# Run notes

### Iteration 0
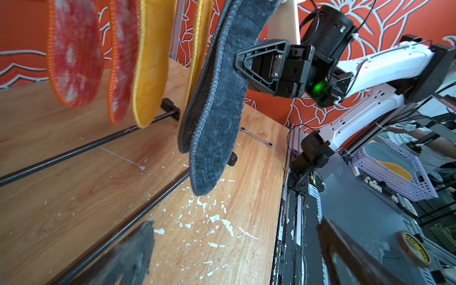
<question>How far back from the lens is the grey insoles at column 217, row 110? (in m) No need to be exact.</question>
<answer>0.19 m.</answer>
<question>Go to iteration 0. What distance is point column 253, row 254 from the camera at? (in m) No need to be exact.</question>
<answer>0.33 m.</answer>

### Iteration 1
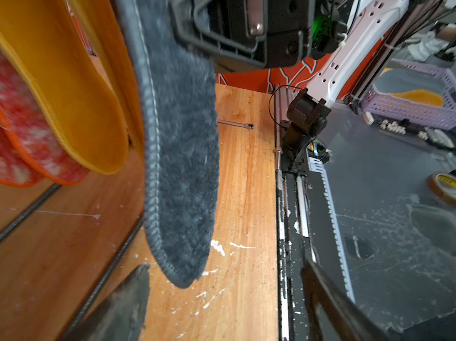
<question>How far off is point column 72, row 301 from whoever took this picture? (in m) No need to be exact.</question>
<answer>0.28 m.</answer>
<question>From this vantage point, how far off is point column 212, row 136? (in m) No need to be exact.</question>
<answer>0.13 m.</answer>
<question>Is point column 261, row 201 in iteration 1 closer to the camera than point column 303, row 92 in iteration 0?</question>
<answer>No.</answer>
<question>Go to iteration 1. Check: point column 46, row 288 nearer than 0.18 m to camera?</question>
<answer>No.</answer>
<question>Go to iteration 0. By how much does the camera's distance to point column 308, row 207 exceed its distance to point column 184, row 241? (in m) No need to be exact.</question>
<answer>0.17 m.</answer>
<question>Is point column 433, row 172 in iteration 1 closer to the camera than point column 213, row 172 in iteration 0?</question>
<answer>No.</answer>
